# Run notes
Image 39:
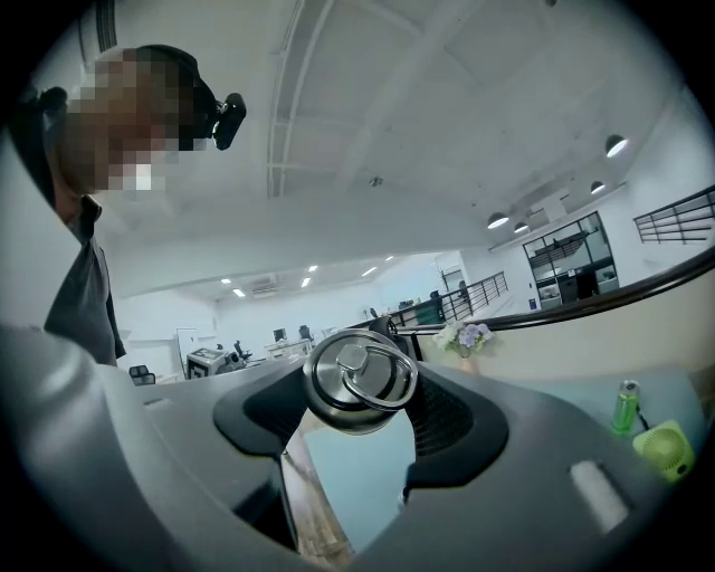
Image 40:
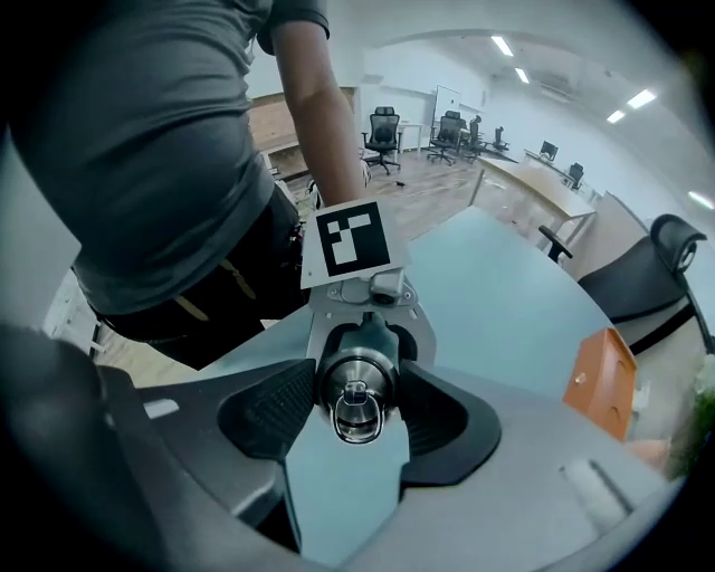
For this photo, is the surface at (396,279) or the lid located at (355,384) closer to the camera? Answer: lid located at (355,384)
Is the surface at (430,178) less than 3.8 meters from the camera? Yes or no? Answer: Yes
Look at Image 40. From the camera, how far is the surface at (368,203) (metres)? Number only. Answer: 0.12
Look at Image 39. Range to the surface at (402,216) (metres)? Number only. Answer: 3.49
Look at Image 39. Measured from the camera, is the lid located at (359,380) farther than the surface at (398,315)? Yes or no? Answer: No
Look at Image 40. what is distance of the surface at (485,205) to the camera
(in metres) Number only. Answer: 2.11
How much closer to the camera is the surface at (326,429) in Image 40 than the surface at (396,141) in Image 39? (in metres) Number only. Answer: 1.95
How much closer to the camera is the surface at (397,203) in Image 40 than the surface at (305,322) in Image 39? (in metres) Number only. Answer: 3.47
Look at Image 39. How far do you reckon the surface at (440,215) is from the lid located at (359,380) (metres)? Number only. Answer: 4.80
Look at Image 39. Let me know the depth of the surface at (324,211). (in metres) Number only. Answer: 2.82
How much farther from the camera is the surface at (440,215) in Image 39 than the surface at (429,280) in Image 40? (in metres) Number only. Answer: 3.71
